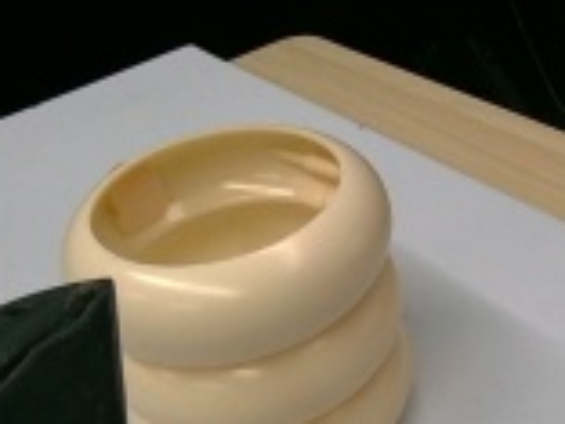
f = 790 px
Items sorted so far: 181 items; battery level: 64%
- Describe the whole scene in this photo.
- A glossy cream-coloured round object with a ribbed, ringed outside and an open top stands on a pale grey surface. A light wooden edge runs behind it, and the background is very dark. A dark piece, likely part of the gripper, pokes in at the lower left.
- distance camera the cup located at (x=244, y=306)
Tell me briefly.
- 21.9 cm or so.
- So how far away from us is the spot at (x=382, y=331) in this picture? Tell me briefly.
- Its depth is about 25.3 cm.
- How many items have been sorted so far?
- 181 items
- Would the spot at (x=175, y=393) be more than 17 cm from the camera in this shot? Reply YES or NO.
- YES
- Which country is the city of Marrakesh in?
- Marrakesh is in Morocco.
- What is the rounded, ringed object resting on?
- It is resting on a pale grey, flat surface.
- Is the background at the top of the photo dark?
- Yes, it is.
